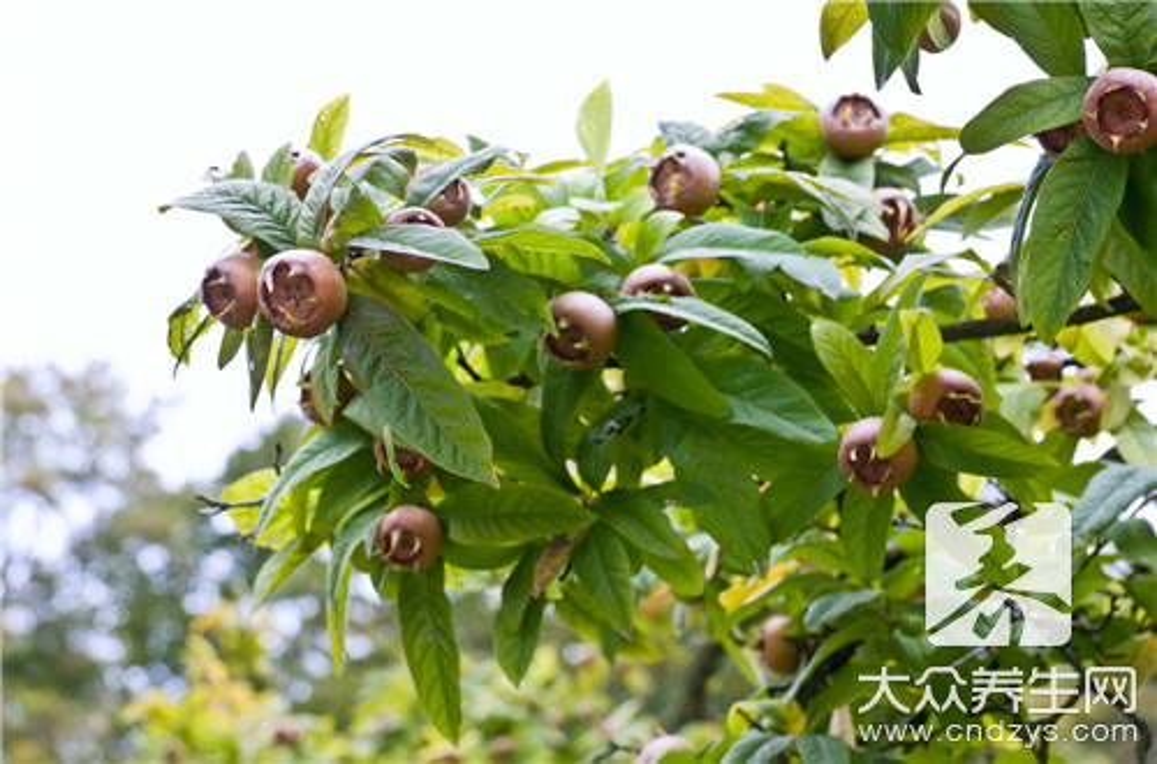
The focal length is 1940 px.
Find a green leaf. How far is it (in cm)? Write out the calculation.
Position in the image: (1067, 232)
Opposite edges: (1037, 332), (1097, 147)
Span in the image = √((1097 − 1037)² + (332 − 147)²) = 194 px
Actual span ≈ 7.2 cm
Depth = focal length × actual span / span in the image = 1940 × 7.2 / 194 = 72.0 cm
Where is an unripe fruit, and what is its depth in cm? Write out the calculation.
Position in the image: (301, 292)
Opposite edges: (262, 269), (341, 316)
Span in the image = √((341 − 262)² + (316 − 269)²) = 92 px
Actual span ≈ 3.3 cm
Depth = focal length × actual span / span in the image = 1940 × 3.3 / 92 = 69.6 cm
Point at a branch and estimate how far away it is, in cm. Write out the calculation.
Position in the image: (1014, 322)
Opposite edges: (861, 341), (1139, 306)
Span in the image = √((1139 − 861)² + (341 − 306)²) = 280 px
Actual span ≈ 12.2 cm
Depth = focal length × actual span / span in the image = 1940 × 12.2 / 280 = 84.5 cm
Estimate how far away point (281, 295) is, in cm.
69.6
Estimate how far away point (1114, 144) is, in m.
0.701
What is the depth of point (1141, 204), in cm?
71.9
